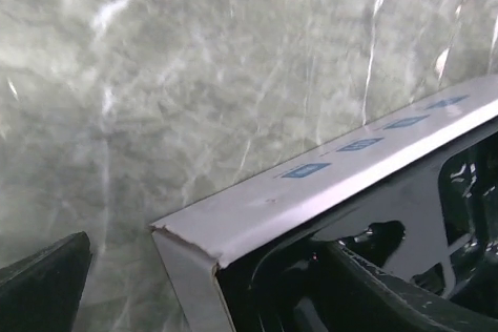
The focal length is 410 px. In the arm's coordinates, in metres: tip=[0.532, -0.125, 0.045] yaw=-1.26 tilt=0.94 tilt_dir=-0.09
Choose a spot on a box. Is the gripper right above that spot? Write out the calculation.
Box: pixel (194, 234)
Where the gripper would land: (201, 247)
Gap right in the image ≈ -0.009 m
Gap up in the image ≈ 0.007 m
Image right, in the arm's axes = (cos(yaw), sin(yaw)) = (cos(-1.26), sin(-1.26)) = (0.306, -0.952)
Image up, in the arm's axes = (-sin(yaw), cos(yaw)) = (0.952, 0.306)
Move = gap right * image right + gap up * image up = -0.009 * (0.306, -0.952) + 0.007 * (0.952, 0.306) = (0.004, 0.011) m
Target = tip + move = (0.532, -0.125) + (0.004, 0.011) = (0.536, -0.114) m
Length of the move = sqrt(0.004^2 + 0.011^2) = 0.012 m
Lined up (within 0.02 m)? 0.012 < 0.02, so yes
